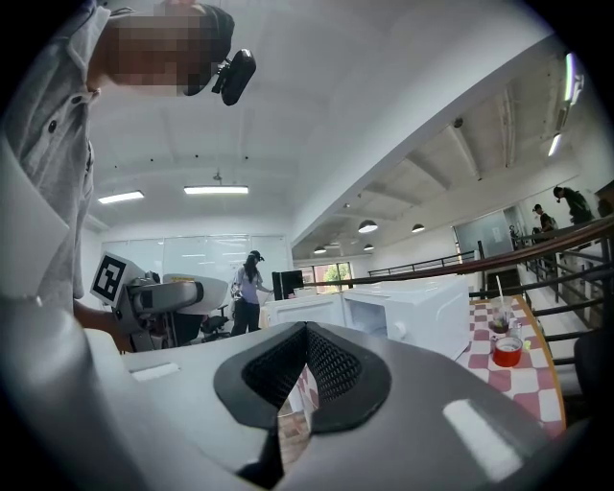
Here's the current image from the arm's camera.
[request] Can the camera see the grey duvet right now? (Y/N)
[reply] N
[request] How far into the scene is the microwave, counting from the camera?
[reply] 0.27m
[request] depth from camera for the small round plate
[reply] This photo doesn't show any small round plate.
